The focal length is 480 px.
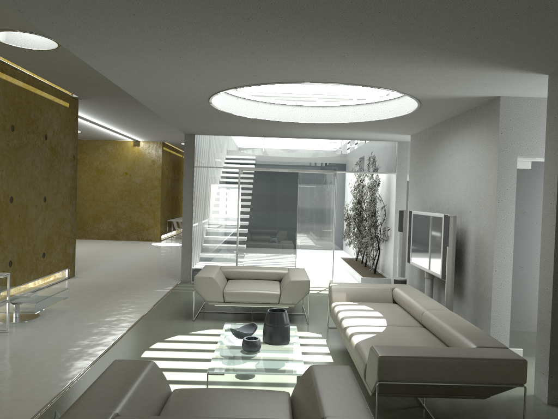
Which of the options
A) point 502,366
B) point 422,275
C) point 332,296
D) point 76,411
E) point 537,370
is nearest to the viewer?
point 76,411

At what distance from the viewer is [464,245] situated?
568cm

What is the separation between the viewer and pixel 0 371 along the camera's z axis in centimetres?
426

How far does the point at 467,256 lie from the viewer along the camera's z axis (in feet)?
18.3

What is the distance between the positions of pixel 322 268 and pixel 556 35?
6.24 metres

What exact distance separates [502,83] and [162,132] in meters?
10.7

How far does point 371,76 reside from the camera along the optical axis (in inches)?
168

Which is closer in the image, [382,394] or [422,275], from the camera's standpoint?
[382,394]

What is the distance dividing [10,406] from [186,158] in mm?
5765

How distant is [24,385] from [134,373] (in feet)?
5.99

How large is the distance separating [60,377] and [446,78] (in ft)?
13.9

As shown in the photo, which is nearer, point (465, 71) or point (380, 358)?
point (380, 358)

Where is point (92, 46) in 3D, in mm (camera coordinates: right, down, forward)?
(-1405, -1228, 3648)

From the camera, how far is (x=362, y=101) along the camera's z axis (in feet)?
21.9

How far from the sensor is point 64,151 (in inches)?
333

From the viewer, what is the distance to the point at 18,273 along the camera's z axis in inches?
276

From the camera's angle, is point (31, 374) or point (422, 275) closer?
point (31, 374)

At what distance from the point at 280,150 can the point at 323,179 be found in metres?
0.95

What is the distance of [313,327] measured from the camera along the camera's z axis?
6.04 meters

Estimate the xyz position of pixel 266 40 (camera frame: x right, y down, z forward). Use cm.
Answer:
(-9, -118, 337)

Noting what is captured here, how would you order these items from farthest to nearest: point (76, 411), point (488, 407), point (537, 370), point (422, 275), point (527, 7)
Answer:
point (422, 275), point (537, 370), point (488, 407), point (527, 7), point (76, 411)

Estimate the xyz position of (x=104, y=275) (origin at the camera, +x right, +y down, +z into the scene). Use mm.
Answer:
(-3327, 1265, 9236)

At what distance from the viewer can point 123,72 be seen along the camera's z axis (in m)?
4.40
